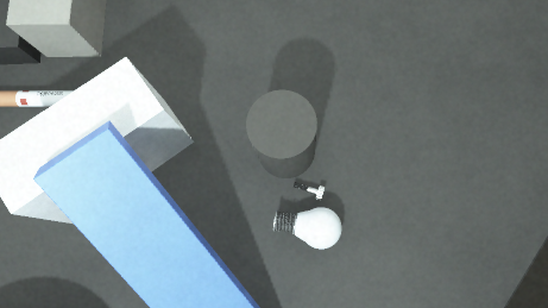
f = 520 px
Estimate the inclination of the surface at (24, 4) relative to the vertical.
90°.

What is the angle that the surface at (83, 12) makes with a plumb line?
0°.

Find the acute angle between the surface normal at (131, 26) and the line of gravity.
0°.

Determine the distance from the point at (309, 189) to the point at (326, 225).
40 mm.

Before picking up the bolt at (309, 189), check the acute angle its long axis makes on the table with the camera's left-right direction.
19°.

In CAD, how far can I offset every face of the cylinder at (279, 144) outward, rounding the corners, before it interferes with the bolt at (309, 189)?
4 mm.

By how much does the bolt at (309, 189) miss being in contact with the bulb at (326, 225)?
8 mm.

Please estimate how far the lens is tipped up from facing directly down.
12°.

